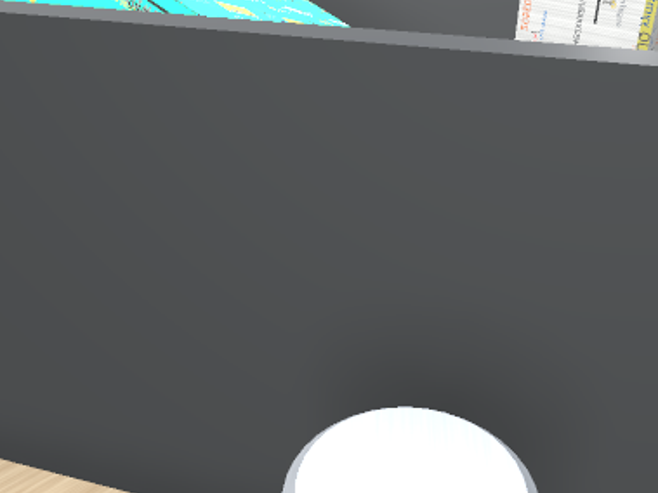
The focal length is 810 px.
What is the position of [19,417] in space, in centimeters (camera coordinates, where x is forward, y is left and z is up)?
(36.7, 14.1, -7.8)

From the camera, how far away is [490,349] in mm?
264

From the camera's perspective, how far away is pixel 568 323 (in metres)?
0.249

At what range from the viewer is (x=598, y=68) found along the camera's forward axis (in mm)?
207

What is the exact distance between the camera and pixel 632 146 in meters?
0.214

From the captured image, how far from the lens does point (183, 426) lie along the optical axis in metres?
0.334

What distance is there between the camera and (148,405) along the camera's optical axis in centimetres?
33.4

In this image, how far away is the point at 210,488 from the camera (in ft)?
1.148

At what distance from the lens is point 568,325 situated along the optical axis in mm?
249

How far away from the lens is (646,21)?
0.353 metres
